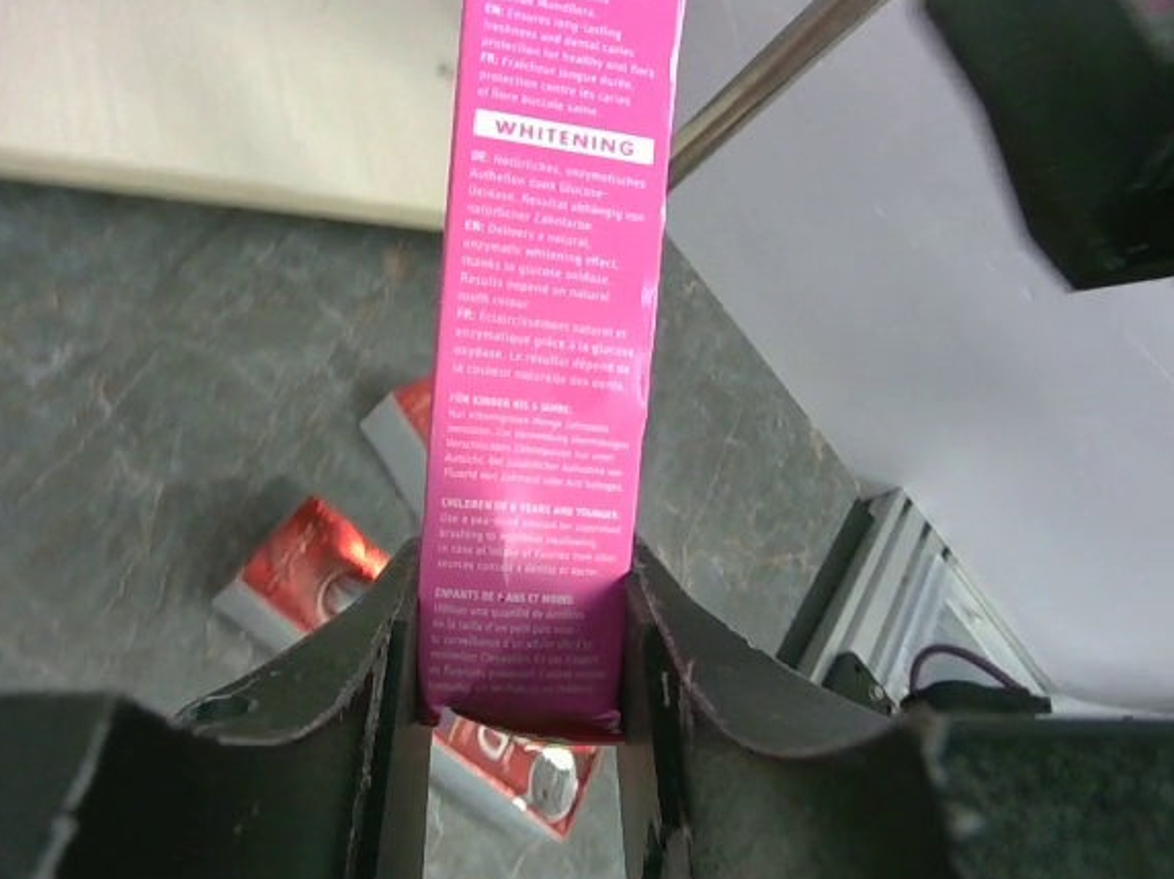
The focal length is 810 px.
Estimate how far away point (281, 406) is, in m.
0.421
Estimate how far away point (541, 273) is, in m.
0.117
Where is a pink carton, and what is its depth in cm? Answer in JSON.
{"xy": [570, 39], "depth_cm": 11.7}
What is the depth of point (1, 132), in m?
0.323
